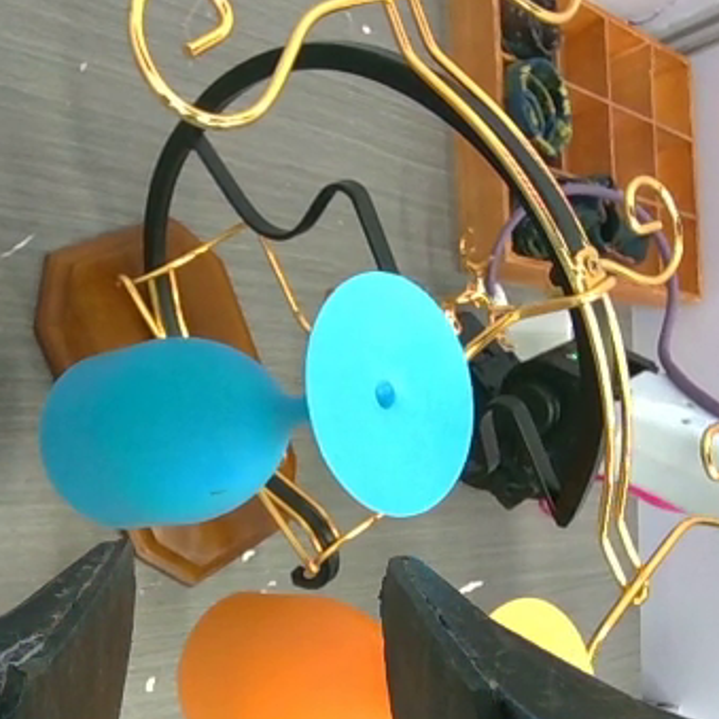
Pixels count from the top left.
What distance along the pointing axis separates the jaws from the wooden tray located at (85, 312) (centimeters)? 28.3 centimeters.
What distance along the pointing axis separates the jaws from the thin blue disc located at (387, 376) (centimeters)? 10.0 centimeters.
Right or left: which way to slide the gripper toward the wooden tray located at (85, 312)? Left.
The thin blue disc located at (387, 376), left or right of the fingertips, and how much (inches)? Right by 1.5 inches.
